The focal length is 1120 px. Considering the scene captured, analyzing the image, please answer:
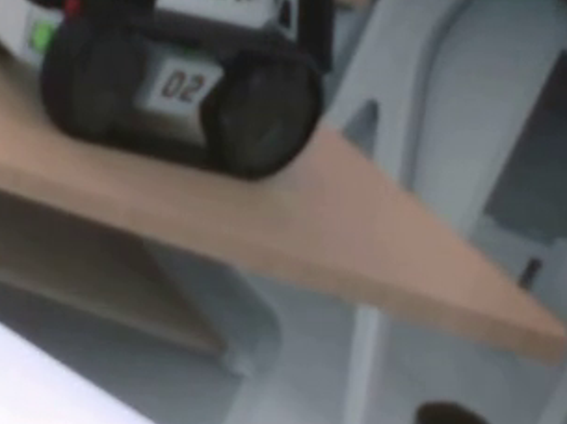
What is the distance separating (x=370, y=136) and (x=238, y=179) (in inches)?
0.72

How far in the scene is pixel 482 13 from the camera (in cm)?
14.1

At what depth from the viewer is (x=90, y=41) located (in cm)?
15.2

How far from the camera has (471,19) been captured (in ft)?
0.464

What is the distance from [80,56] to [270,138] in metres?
0.029

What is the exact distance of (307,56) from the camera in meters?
0.143

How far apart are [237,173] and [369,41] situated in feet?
0.080

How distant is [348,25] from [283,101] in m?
0.013

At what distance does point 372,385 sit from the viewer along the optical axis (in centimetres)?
14.4

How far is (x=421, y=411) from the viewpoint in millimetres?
112

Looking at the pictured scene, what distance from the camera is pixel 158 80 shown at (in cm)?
15.2

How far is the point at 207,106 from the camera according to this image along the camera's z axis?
14.8 cm

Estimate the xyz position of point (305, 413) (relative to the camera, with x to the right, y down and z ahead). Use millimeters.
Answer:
(3, 26, 148)

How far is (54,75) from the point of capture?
0.512 feet

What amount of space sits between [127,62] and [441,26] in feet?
0.139

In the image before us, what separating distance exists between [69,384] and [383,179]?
0.181ft

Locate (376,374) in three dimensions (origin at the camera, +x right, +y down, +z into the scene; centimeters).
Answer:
(1.2, 2.1, 14.4)

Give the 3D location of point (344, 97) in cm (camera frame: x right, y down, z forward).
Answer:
(0.8, -1.5, 14.8)
